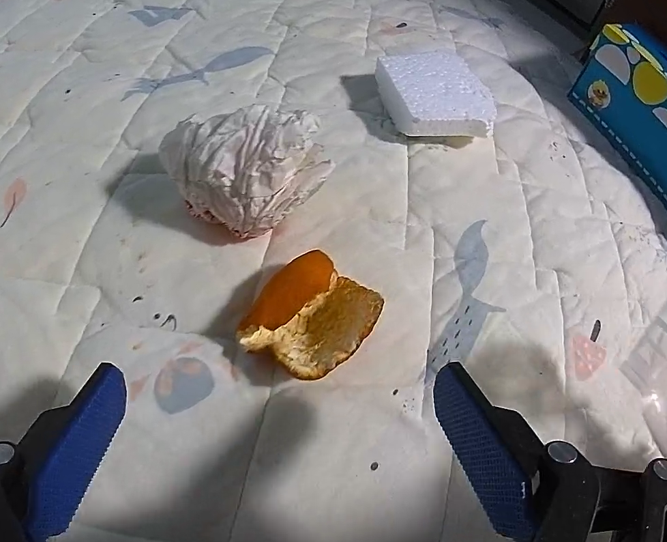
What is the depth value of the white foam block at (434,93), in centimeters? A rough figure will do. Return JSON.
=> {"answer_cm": 22}
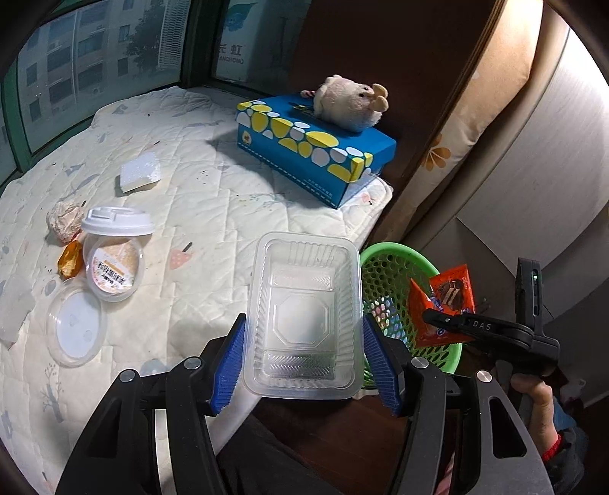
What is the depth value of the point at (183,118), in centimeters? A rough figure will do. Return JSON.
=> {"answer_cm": 41}
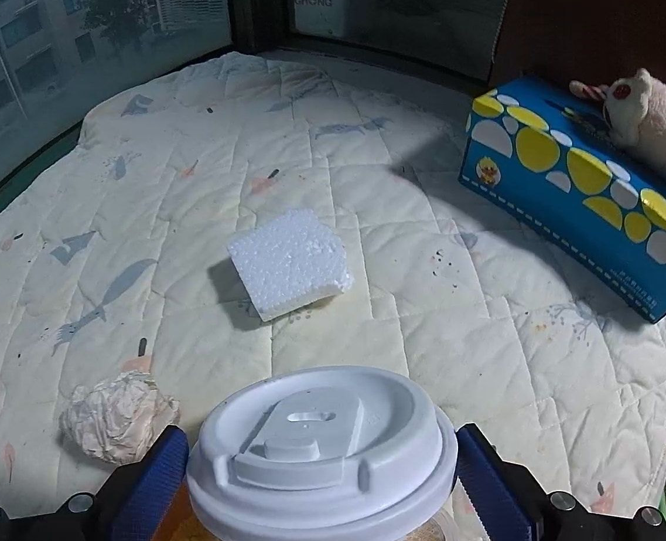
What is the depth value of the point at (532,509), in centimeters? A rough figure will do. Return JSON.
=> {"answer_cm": 6}
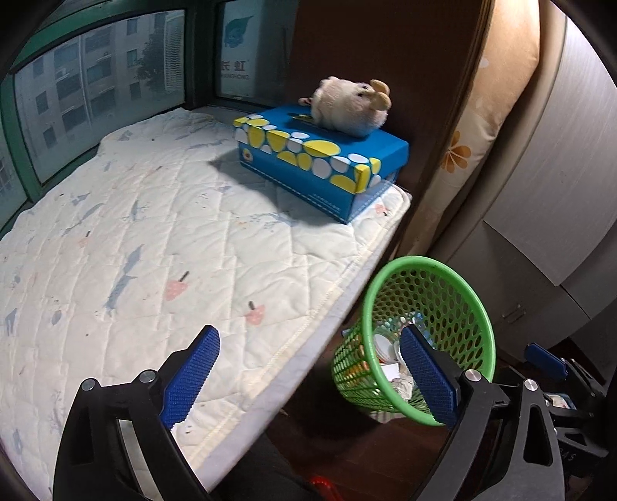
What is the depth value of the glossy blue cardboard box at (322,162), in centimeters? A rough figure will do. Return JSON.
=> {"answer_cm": 25}
